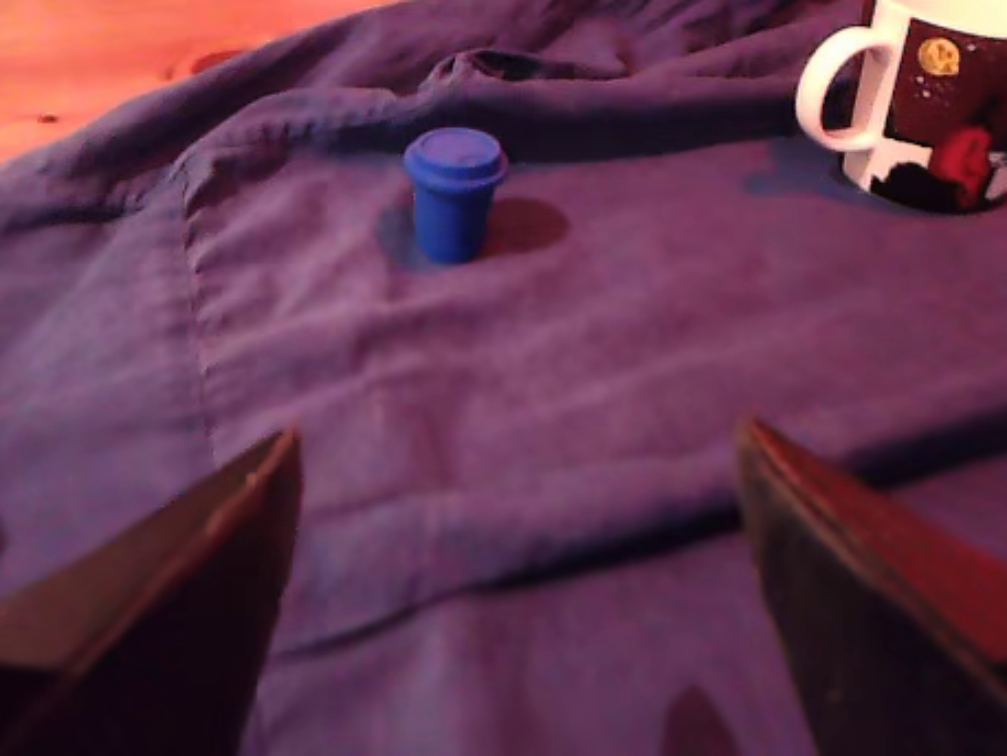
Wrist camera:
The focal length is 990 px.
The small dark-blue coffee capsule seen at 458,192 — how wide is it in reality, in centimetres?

Probably around 3 centimetres.

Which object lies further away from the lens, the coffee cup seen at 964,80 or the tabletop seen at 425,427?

The coffee cup is the farther one.

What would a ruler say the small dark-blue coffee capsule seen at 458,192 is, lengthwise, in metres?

Approximately 0.05 metres.

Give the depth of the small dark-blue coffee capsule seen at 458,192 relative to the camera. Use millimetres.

Estimated at 334 millimetres.

